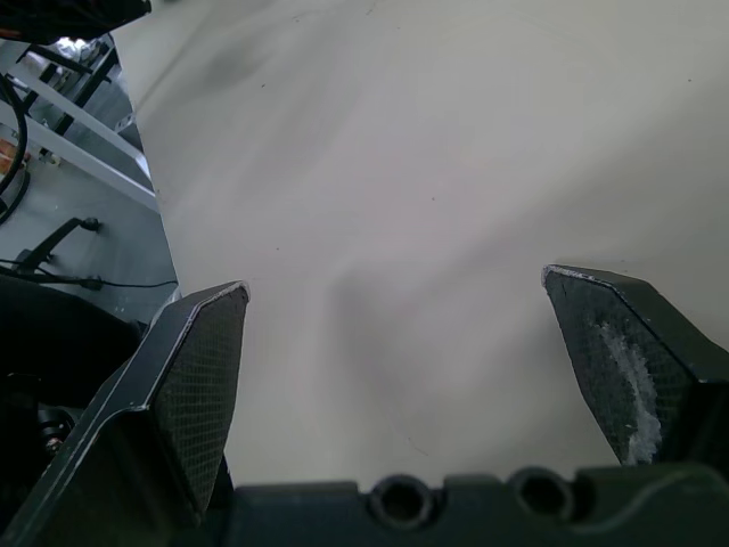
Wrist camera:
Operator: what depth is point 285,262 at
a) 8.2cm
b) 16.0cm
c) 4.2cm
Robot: b)
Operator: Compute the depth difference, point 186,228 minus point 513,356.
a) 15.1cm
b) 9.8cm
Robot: b)
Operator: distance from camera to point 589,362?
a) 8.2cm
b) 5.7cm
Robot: a)
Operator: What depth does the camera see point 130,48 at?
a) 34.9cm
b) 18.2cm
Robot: a)
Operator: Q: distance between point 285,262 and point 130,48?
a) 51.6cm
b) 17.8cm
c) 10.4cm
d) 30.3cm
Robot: d)
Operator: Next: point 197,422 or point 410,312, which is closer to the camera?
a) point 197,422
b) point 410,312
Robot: a)
